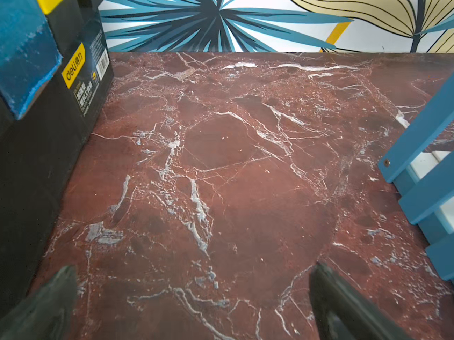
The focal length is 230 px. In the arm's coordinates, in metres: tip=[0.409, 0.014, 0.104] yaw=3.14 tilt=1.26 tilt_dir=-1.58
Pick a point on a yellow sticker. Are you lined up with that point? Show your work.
Yellow sticker: at (73, 67)
Where the gripper would land if it went straight down: (190, 319)
Offset right in the picture ≈ -0.112 m
Offset up in the picture ≈ 0.171 m
Picture right, in the arm's axes = (cos(yaw), sin(yaw)) = (cos(3.14), sin(3.14)) = (-1.000, 0.002)
Picture up, in the arm's axes = (-sin(yaw), cos(yaw)) = (-0.002, -1.000)
Move = offset right × picture right + offset up × picture up = -0.112 × (-1.000, 0.002) + 0.171 × (-0.002, -1.000) = (0.112, -0.171) m
Target = tip + move = (0.409, 0.014) + (0.112, -0.171) = (0.521, -0.157) m
Distance to move = √(0.112² + (-0.171)²) = 0.204 m
Lined up (within 0.02 m)? 0.204 ≥ 0.02, so no
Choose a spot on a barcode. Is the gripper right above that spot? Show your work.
Barcode: at (103, 63)
Where the gripper would land if it went straight down: (190, 319)
Offset right in the picture ≈ -0.110 m
Offset up in the picture ≈ 0.243 m
Picture right, in the arm's axes = (cos(yaw), sin(yaw)) = (cos(3.14), sin(3.14)) = (-1.000, 0.002)
Picture up, in the arm's axes = (-sin(yaw), cos(yaw)) = (-0.002, -1.000)
Move = offset right × picture right + offset up × picture up = -0.110 × (-1.000, 0.002) + 0.243 × (-0.002, -1.000) = (0.110, -0.243) m
Target = tip + move = (0.409, 0.014) + (0.110, -0.243) = (0.519, -0.229) m
Distance to move = √(0.110² + (-0.243)²) = 0.267 m
Lined up (within 0.02 m)? 0.267 ≥ 0.02, so no
